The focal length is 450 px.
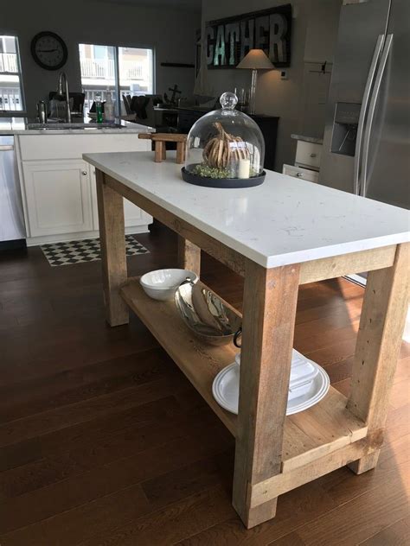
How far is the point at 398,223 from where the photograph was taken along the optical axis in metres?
1.27

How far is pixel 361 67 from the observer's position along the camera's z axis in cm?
280

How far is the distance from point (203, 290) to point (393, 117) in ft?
5.17

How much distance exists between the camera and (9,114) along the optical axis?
8781 millimetres

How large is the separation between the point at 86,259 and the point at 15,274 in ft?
1.71

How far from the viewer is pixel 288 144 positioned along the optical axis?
5328mm

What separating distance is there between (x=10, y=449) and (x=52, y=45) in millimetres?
9174

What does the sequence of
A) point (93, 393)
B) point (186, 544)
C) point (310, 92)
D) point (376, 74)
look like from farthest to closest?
point (310, 92)
point (376, 74)
point (93, 393)
point (186, 544)

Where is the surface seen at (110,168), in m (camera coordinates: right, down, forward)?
(-0.40, -0.44, 1.90)

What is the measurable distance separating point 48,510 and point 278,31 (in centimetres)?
524

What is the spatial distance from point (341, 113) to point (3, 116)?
747cm

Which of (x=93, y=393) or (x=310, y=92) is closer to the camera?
(x=93, y=393)

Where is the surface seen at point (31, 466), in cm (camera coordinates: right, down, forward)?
(-60, 67, 156)

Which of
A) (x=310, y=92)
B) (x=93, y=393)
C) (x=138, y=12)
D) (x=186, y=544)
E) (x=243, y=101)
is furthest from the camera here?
(x=138, y=12)

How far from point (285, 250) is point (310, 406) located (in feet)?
2.39

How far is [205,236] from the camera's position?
4.34 ft

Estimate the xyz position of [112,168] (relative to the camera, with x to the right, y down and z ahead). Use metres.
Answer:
(-0.39, -0.44, 1.90)

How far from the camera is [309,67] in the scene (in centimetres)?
427

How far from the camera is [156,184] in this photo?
65.2 inches

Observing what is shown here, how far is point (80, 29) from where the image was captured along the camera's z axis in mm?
9023

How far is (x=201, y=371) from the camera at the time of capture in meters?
1.65

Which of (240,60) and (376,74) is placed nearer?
(376,74)

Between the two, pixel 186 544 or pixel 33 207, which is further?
pixel 33 207
